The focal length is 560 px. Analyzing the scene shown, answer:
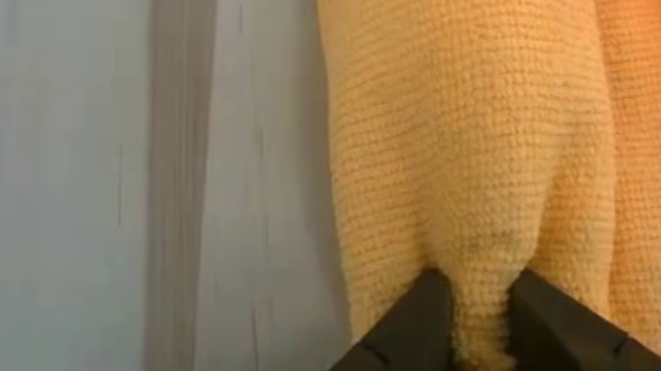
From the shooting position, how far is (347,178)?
0.318ft

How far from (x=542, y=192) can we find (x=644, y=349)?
1.23 inches

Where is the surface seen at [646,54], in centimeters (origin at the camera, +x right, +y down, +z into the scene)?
(6.5, -2.7, 10.8)

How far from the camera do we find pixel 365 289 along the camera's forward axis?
3.71 inches

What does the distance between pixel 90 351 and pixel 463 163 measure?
0.227 feet

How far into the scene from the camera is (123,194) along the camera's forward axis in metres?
0.105

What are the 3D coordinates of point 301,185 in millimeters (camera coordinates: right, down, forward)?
(-5, 0, 101)

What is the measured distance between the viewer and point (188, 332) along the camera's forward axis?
10.1cm

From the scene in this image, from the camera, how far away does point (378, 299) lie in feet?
0.307

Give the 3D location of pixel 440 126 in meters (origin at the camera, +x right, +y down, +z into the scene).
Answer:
(0.018, -0.010, 0.092)

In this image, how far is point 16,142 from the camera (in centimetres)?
10.6

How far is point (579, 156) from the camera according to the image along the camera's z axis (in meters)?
0.092

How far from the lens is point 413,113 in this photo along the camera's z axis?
94mm

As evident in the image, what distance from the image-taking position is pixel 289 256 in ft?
0.321

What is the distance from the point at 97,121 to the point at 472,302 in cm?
7.3

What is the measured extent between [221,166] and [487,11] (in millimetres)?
55

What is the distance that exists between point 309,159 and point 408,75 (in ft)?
0.076

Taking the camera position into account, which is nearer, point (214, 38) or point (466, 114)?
point (466, 114)

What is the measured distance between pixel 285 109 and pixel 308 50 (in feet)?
0.042
